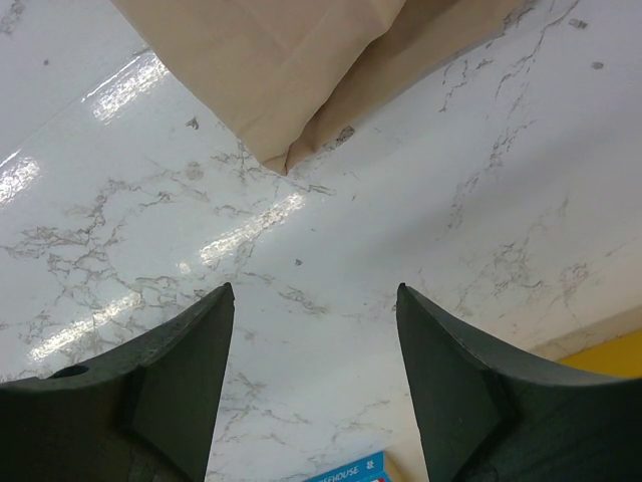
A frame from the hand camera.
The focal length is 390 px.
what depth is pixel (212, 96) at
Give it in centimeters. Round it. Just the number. 21
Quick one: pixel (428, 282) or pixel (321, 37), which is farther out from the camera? pixel (428, 282)
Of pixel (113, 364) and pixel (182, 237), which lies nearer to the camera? pixel (113, 364)
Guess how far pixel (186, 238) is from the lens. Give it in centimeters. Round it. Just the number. 29
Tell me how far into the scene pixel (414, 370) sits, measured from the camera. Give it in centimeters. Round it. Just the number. 12
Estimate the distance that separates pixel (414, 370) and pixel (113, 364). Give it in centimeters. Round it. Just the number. 9
